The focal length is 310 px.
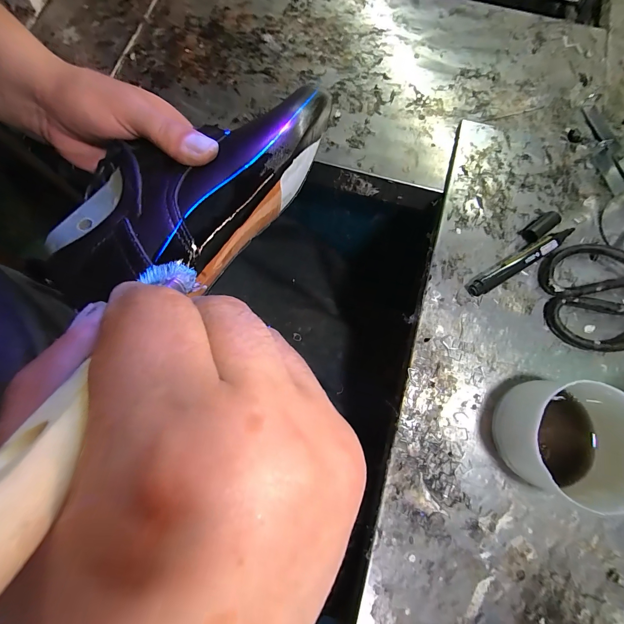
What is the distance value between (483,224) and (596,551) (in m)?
0.314

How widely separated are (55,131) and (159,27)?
0.321 metres

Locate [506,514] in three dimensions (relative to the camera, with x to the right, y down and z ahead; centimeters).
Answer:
(17.2, 18.0, 27.2)

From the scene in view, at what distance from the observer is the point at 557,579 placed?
26.3 cm

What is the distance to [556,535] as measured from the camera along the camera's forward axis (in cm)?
26.9

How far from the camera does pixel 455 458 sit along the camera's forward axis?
0.282 m

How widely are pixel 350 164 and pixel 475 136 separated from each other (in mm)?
146

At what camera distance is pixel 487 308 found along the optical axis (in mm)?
311

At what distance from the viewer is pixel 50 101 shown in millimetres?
192

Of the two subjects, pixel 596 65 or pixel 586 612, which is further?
pixel 596 65

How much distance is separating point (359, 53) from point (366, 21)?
5.8 centimetres

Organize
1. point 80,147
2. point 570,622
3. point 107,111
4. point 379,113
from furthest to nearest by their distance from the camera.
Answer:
point 379,113
point 570,622
point 80,147
point 107,111

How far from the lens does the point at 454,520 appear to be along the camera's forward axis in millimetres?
272

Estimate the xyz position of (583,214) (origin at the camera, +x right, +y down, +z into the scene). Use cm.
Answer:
(29.3, -10.5, 33.3)

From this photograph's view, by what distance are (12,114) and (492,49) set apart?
20.14 inches

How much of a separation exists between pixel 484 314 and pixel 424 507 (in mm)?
190

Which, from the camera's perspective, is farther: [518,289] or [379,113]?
[379,113]

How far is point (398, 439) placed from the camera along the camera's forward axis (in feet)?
0.939

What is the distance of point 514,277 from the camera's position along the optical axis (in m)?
0.315

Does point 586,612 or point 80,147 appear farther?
point 586,612

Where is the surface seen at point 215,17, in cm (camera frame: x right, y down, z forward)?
(-12.9, -39.2, 40.9)

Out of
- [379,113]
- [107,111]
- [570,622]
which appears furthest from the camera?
[379,113]

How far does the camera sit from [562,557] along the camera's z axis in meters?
0.266
